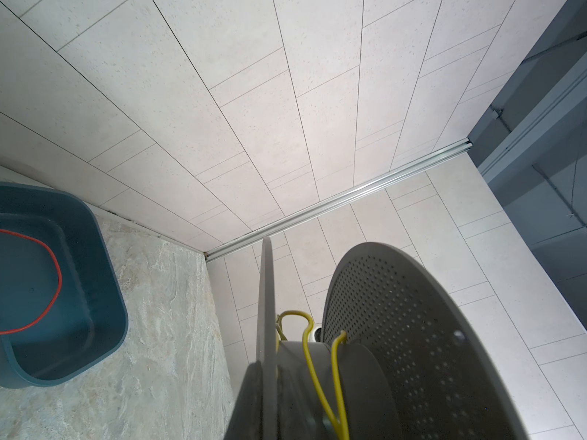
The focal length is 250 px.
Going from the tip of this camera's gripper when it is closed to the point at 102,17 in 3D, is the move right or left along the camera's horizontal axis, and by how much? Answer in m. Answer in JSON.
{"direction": "left", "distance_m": 0.207}

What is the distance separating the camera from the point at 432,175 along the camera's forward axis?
886 mm

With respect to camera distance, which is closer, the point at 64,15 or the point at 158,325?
the point at 64,15

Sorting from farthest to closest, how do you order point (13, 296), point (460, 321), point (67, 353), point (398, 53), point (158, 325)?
point (158, 325) → point (398, 53) → point (67, 353) → point (13, 296) → point (460, 321)

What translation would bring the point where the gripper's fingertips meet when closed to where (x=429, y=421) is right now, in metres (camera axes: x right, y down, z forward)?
(0.062, 0.013, 0.003)

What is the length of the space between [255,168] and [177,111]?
0.777ft

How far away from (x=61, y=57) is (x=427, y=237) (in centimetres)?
92.9

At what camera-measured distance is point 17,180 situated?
347 millimetres

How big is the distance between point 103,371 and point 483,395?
0.50 meters

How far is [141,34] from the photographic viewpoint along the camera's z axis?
11.70 inches

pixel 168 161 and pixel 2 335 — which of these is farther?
pixel 168 161

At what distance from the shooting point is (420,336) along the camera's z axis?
0.333 ft

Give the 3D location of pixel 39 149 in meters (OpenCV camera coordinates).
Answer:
(-0.407, -0.108, 0.350)

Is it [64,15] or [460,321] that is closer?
[460,321]

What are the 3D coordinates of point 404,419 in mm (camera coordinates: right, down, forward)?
(47, 80, 108)

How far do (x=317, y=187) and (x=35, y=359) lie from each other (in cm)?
72.1

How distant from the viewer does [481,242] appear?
0.81m

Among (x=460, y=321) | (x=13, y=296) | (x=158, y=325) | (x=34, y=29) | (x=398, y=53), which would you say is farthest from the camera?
(x=158, y=325)

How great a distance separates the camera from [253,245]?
92.0 cm

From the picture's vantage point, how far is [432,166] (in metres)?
0.89

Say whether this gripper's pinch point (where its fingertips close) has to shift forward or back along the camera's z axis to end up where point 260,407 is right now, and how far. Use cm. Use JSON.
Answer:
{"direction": "back", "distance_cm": 2.4}

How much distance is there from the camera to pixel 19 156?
34.3 centimetres

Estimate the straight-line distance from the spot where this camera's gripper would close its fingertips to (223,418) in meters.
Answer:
0.72

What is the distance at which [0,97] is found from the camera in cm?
27.8

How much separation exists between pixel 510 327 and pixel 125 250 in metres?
1.01

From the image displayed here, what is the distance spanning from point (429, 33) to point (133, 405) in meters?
0.79

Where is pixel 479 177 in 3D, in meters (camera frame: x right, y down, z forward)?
(0.568, -0.120, 0.858)
